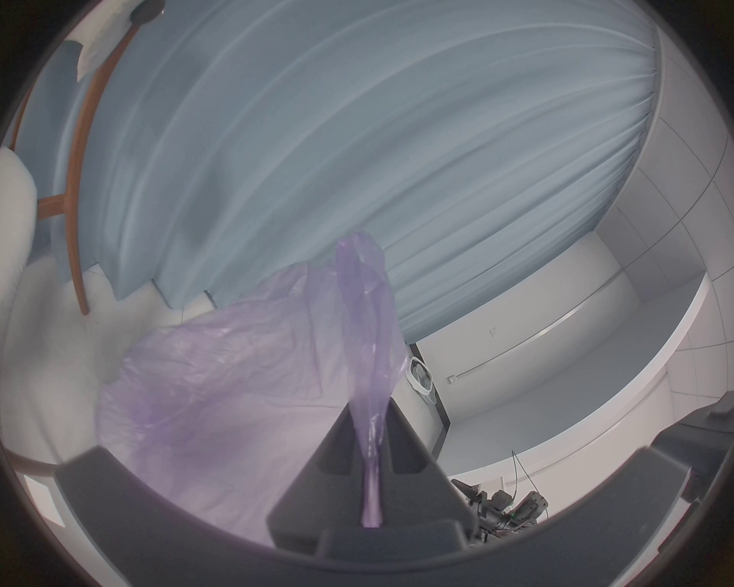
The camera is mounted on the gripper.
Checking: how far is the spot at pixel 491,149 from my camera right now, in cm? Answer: Around 45.5 cm
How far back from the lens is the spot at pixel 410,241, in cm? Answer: Around 70.9 cm
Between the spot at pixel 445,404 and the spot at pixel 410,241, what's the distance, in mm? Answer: Around 2004 mm
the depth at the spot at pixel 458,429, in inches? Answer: Around 64.1 in
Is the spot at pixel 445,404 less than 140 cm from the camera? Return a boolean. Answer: False
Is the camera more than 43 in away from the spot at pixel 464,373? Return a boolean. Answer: True
